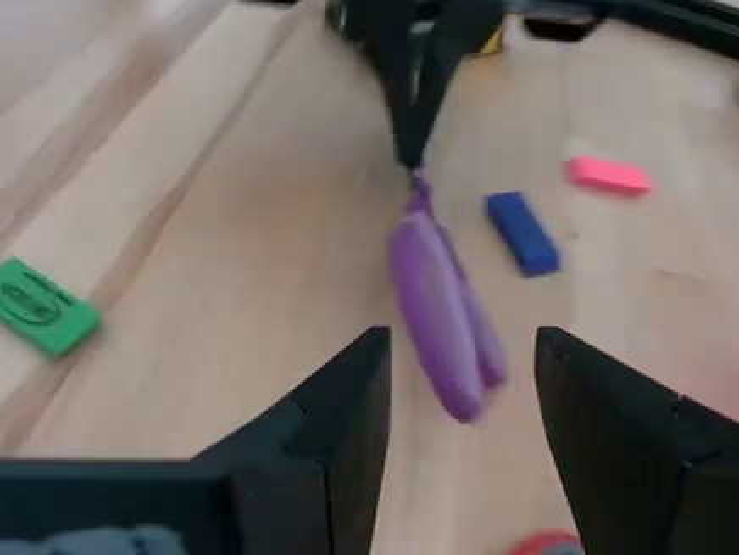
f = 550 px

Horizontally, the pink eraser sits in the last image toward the right.
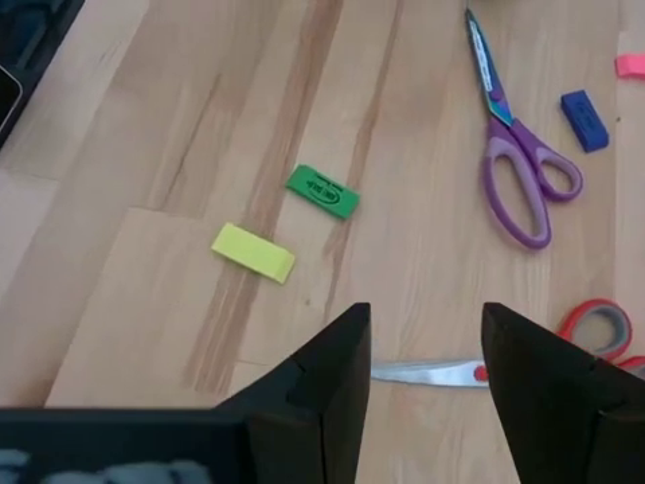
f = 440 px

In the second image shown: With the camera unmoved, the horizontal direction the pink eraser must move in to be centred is left.
